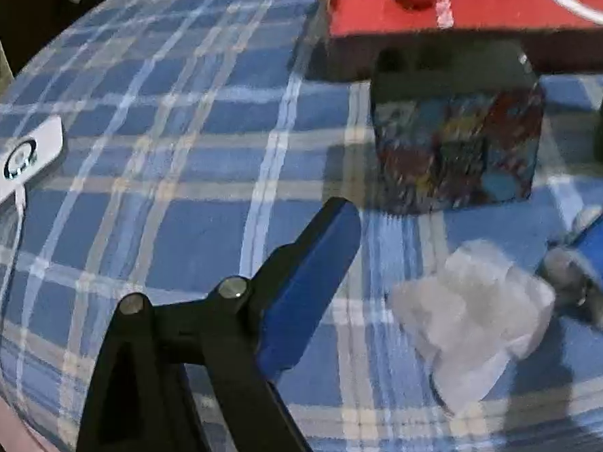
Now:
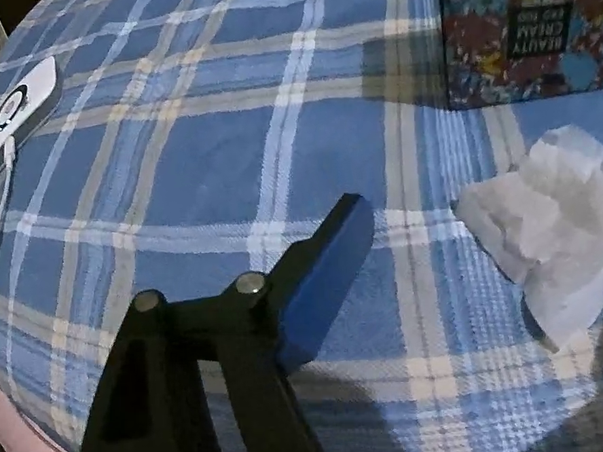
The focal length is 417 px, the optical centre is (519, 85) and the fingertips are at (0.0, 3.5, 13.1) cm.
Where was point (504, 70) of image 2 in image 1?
[434, 187]
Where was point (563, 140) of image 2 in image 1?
[475, 251]
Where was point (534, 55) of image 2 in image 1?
[459, 176]
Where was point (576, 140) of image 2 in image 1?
[486, 252]
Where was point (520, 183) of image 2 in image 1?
[437, 285]
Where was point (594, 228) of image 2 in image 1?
[489, 325]
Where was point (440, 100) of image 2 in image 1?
[384, 206]
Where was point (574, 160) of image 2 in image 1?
[483, 269]
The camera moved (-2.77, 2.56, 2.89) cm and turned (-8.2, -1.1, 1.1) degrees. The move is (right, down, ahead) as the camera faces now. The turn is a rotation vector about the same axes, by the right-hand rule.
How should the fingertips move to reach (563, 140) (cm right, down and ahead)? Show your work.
In image 1: (475, 251)
Lens distortion: small
With the camera's turn undone = (475, 251) rotated by (8.2, 1.1, -1.1) degrees = (487, 186)
Disparity in x = 487 - 563 = -76 px
Pixels from centre = 487 - 519 = -32 px
Depth = (focal length × move right - pixels from centre × move ahead) / disparity = (417 × (-2.77) - (-32) × 2.89) / (-76) = (-1155.09 - (-92.48)) / (-76) = -1062.61 / (-76) = 14.0 cm
Right of the camera = (x - centre x) × depth / focal length = (563 - 519) × 14.0 / 417 = 1.5 cm
Down from the camera = (y - centre y) × depth / focal length = (140 - 85) × 14.0 / 417 = 1.8 cm
Offset = (right, down, depth) - fingertips = (1.5, 1.8, 14.0) - (0.0, 3.5, 13.1) = (1.5, -1.7, 0.9) cm
Between the fingers? maybe
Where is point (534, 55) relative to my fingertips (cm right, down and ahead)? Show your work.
In image 1: (459, 176)
Lens distortion: small
With the camera's turn undone = (459, 176) rotated by (8.2, 1.1, -1.1) degrees = (469, 116)
Disparity in x = 469 - 534 = -65 px
Pixels from centre = 469 - 519 = -50 px
Depth = (focal length × move right - pixels from centre × move ahead) / disparity = (417 × (-2.77) - (-50) × 2.89) / (-65) = (-1155.09 - (-144.5)) / (-65) = -1010.59 / (-65) = 15.5 cm
Right of the camera = (x - centre x) × depth / focal length = (534 - 519) × 15.5 / 417 = 0.6 cm
Down from the camera = (y - centre y) × depth / focal length = (55 - 85) × 15.5 / 417 = -1.1 cm
Offset = (right, down, depth) - fingertips = (0.6, -1.1, 15.5) - (0.0, 3.5, 13.1) = (0.6, -4.6, 2.4) cm
Between the fingers? no
